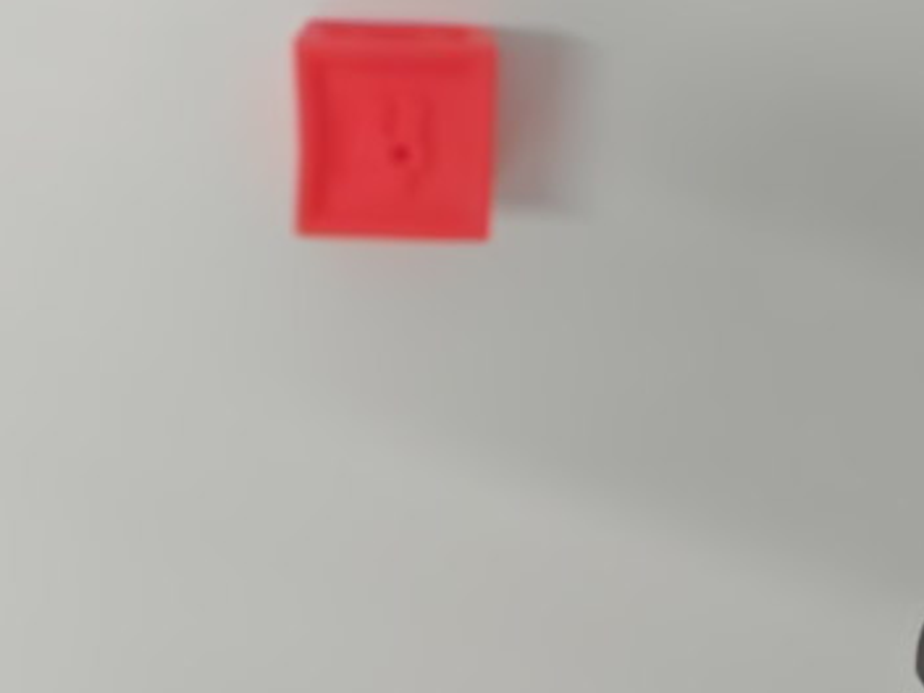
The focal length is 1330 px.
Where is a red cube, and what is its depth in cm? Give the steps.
Pixel: (397, 98)
Edges: (302, 127), (494, 134)
Size in the image = √((494 - 302)² + (134 - 127)²) = 192 px
Real size ≈ 5.2 cm
Depth = focal length × real size / size in the image = 1330 × 5.2 / 192 = 36.0 cm
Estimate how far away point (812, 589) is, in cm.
44.8
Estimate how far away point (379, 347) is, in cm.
42.4
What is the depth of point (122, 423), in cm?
43.1
